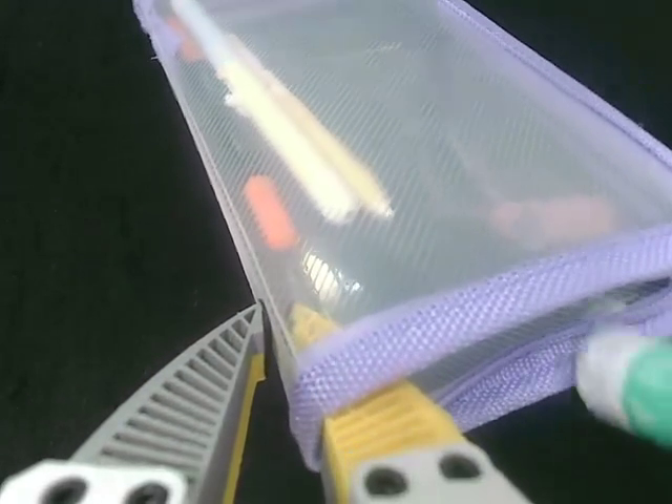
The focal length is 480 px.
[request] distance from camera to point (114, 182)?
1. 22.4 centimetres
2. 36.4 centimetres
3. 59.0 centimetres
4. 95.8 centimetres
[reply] 1
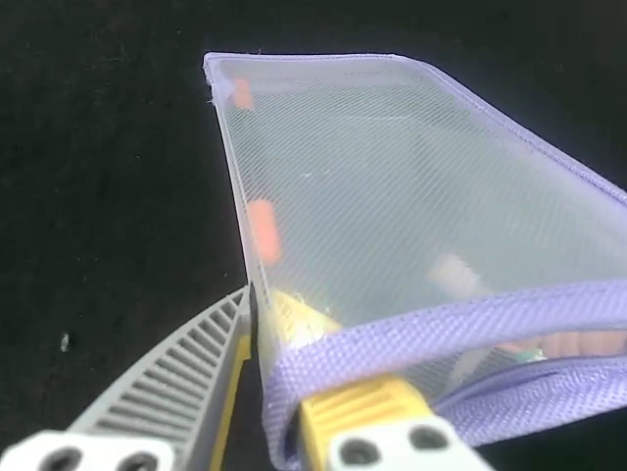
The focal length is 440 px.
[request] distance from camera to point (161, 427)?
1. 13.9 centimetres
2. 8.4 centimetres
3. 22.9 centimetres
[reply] 2
